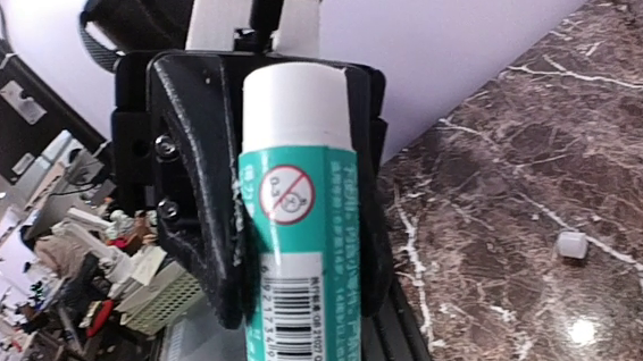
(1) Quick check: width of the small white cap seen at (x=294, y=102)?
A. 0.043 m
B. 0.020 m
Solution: B.
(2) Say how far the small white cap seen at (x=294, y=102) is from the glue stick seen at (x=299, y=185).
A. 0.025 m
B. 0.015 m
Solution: B.
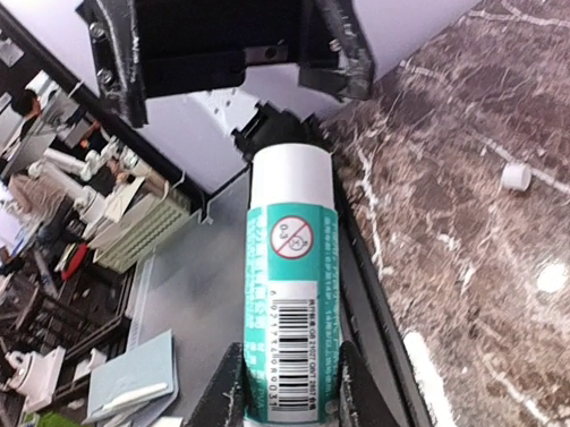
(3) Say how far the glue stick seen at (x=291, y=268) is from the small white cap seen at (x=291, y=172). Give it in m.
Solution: 0.024 m
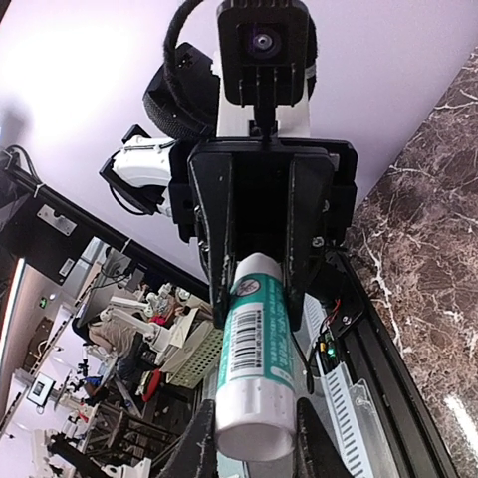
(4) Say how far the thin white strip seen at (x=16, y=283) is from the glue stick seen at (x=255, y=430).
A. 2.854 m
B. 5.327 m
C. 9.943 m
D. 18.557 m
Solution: B.
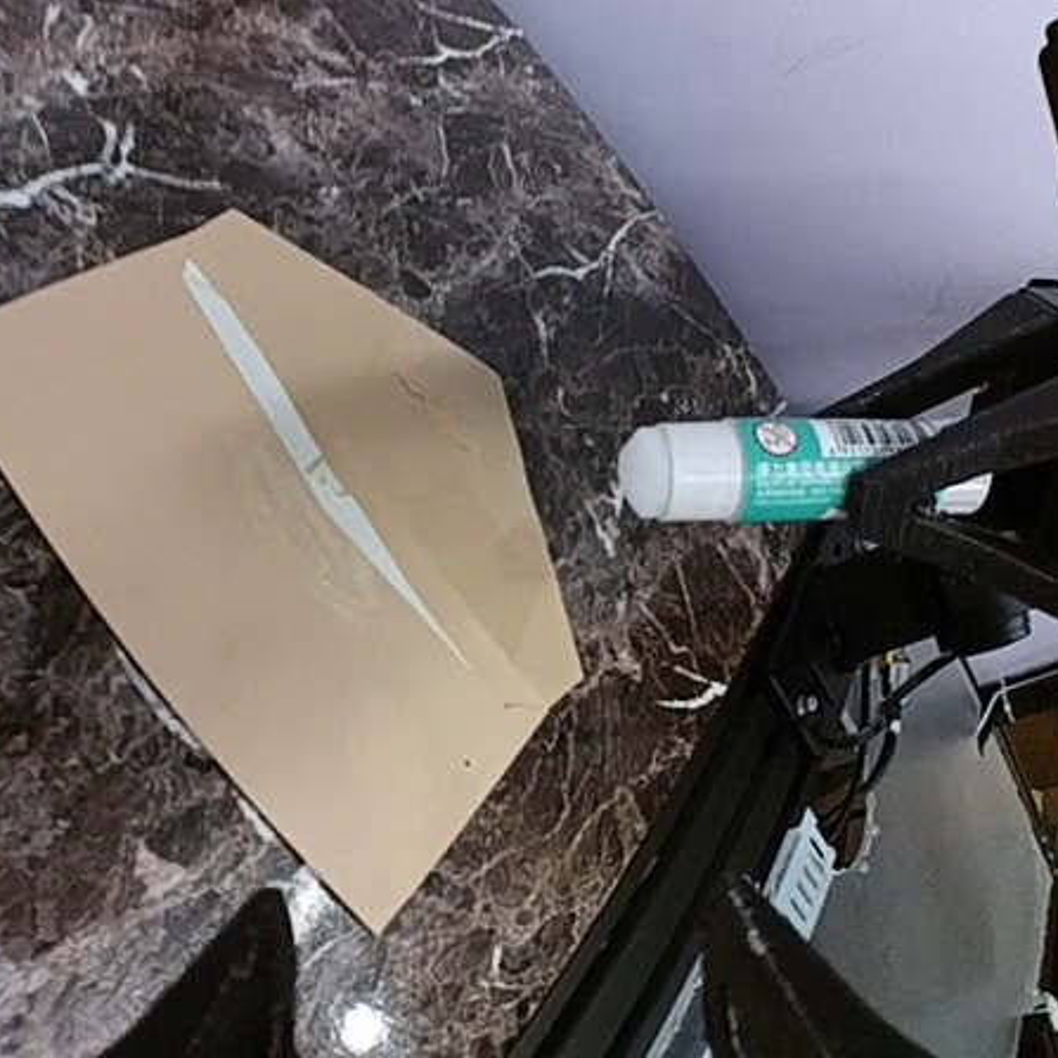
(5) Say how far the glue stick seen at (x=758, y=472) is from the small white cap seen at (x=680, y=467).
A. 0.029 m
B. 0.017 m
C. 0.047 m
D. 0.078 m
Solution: B.
